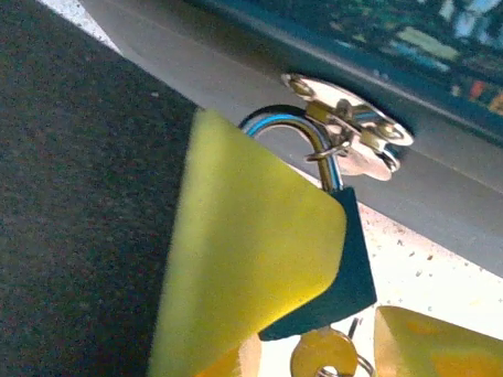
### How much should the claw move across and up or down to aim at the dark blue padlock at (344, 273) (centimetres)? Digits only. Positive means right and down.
[0.5, -1.8]

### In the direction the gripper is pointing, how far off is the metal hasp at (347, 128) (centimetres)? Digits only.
0.6

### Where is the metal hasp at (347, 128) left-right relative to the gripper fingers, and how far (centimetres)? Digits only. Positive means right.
0.5

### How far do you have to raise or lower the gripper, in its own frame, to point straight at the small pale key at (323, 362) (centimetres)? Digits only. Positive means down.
0.2

